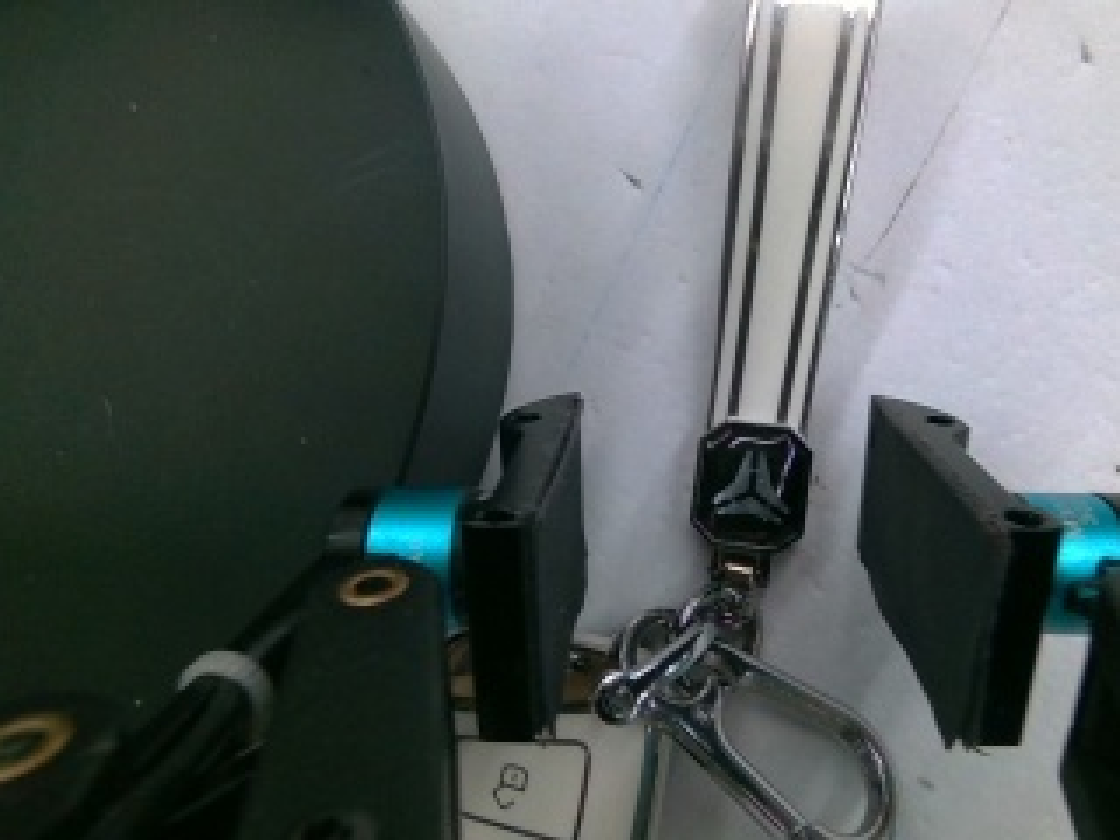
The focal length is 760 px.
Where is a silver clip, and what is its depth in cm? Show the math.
Pixel: (670, 691)
Endpoints: (720, 783), (790, 678)
Span in pixels = sqrt((790 - 720)^2 + (783 - 678)^2) = 126 px
True span ≈ 1.8 cm
Distance = focal length * true span / span in pixels = 760 * 1.8 / 126 = 10.9 cm
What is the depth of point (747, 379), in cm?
11.1
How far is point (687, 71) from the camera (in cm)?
11.9
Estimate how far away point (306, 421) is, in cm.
12.3
